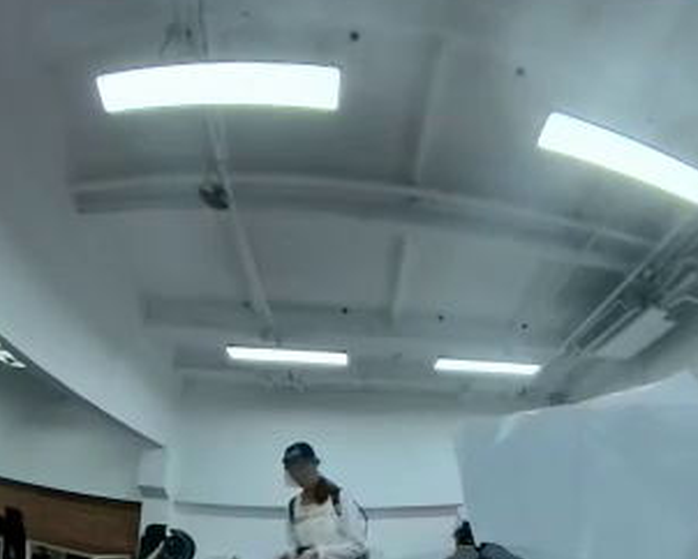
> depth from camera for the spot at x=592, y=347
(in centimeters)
approximately 307.8 centimeters
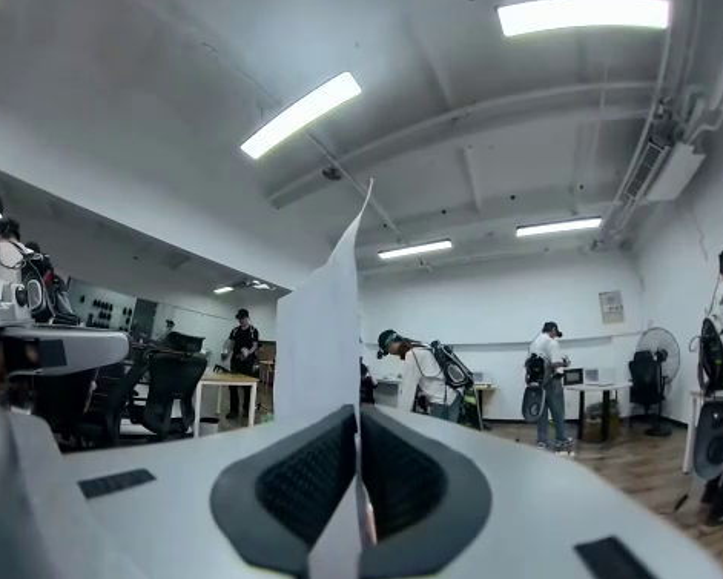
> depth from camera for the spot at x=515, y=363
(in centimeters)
approximately 358.6 centimeters
